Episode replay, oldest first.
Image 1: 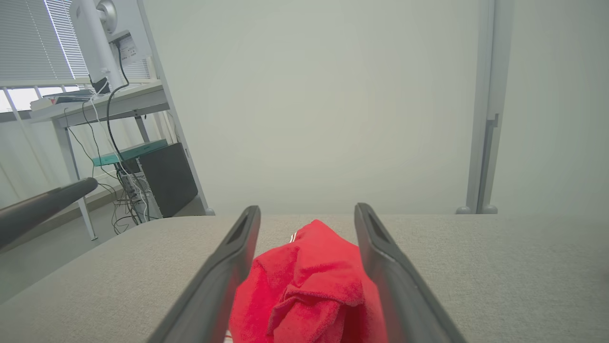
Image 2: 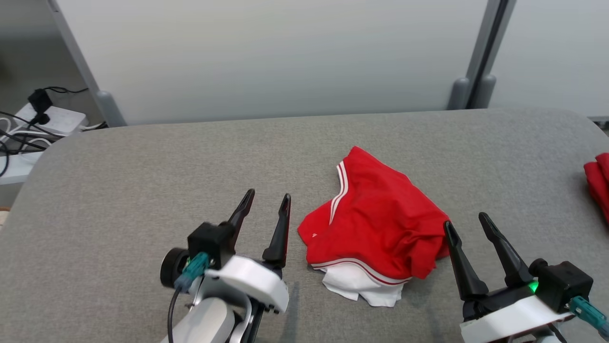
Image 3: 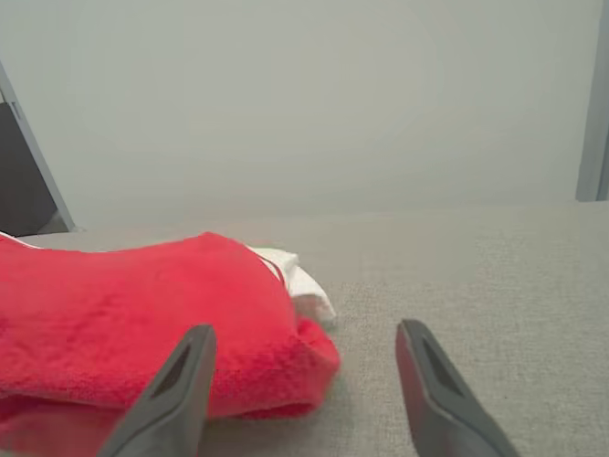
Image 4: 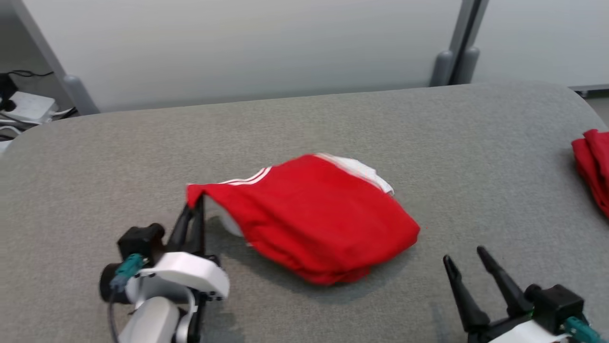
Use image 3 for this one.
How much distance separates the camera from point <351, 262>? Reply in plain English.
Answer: In camera coordinates, point <351, 262> has a depth of 366 millimeters.
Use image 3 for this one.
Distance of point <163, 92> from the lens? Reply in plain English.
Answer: The depth of point <163, 92> is 802 millimeters.
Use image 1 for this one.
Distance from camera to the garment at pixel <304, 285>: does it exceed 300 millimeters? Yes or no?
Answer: no
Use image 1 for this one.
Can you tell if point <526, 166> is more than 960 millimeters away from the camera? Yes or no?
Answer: no
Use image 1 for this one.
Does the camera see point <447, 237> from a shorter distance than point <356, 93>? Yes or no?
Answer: yes
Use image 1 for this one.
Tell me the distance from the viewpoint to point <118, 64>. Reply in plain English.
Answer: Relative to the camera, point <118, 64> sits at a depth of 1056 millimeters.
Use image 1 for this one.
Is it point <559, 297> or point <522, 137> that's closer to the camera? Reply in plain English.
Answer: Out of point <559, 297> and point <522, 137>, closest to the camera is point <559, 297>.
